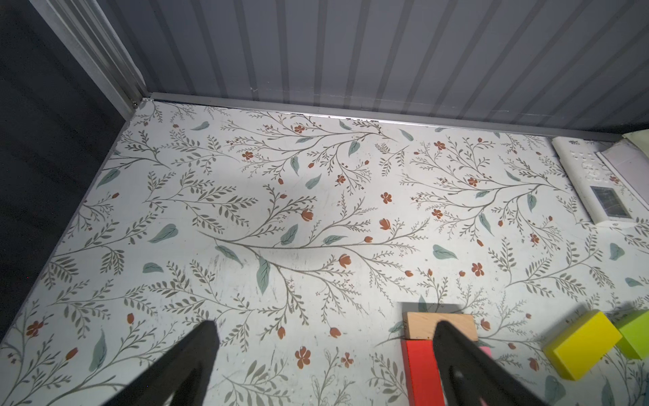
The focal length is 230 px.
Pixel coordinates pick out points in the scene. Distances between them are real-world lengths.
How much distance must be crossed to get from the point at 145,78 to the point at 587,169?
752 mm

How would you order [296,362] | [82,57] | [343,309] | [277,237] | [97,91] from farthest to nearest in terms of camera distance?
[97,91] > [82,57] > [277,237] > [343,309] > [296,362]

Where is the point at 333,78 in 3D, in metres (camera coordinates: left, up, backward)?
(-0.016, 0.198, -0.392)

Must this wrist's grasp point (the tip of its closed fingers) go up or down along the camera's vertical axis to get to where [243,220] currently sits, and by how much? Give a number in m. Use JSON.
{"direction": "up", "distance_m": 0.028}

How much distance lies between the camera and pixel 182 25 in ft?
1.073

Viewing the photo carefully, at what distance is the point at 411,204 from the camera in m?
0.328

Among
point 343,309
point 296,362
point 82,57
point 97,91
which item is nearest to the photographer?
point 296,362

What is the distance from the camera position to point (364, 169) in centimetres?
34.9

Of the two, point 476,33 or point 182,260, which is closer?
point 182,260

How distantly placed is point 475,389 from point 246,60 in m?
0.436

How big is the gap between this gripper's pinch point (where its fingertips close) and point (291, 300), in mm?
173

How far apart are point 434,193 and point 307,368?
27.1cm

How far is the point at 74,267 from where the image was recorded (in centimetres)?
25.1

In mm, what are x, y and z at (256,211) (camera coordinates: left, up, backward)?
(89, -12, -301)

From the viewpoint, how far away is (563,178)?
14.81 inches

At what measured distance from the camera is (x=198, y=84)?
0.404 metres

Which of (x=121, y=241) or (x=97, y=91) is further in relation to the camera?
(x=97, y=91)

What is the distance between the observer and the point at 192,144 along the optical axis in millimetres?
340

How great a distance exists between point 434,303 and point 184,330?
0.275 m

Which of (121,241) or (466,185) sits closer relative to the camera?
(121,241)

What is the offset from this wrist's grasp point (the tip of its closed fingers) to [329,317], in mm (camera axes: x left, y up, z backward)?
(-5, -69, -156)

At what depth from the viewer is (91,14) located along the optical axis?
30.7 cm

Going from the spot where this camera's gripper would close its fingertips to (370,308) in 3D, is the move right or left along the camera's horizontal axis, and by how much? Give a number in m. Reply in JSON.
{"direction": "right", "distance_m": 0.052}

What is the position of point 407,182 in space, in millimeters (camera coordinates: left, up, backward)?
(-126, 27, -345)

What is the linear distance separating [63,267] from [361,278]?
1.092ft

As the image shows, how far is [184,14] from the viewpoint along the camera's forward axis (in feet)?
1.034

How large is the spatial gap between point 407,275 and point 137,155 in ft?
1.312
